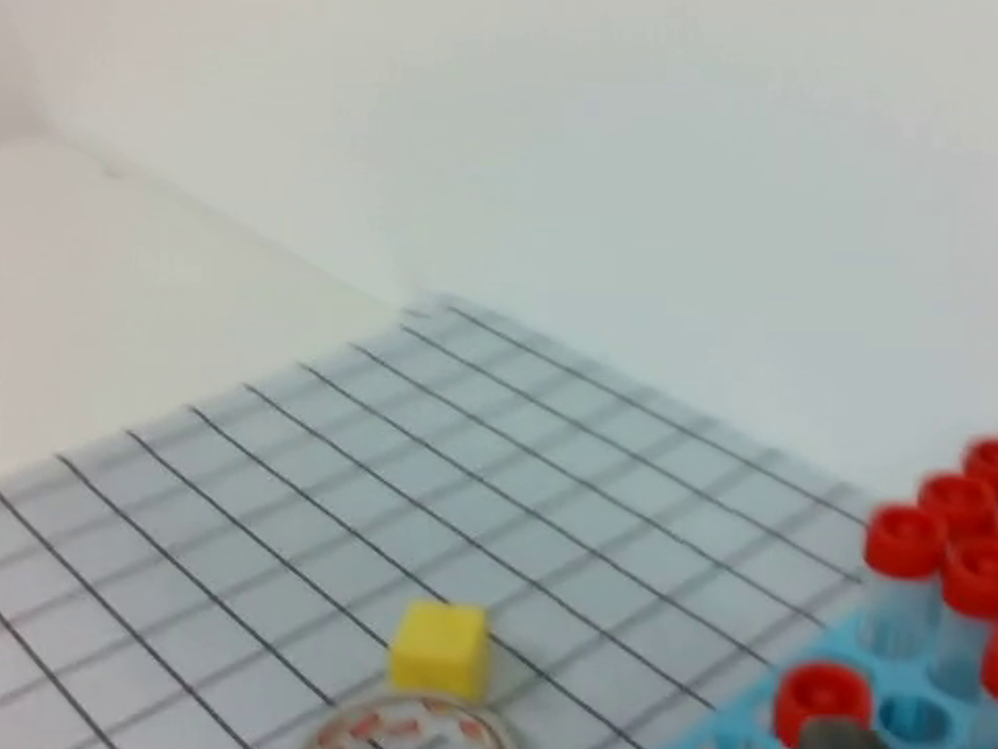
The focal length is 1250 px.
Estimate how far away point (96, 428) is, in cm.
72.8
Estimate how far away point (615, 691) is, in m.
0.535
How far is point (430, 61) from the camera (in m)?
0.739
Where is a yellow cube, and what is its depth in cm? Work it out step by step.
Location: (438, 650)
Opposite edges: (394, 641), (488, 657)
Size in the image = √((488 - 394)² + (657 - 641)²) = 95 px
Actual size ≈ 4.2 cm
Depth = focal length × actual size / size in the image = 1250 × 4.2 / 95 = 55.3 cm
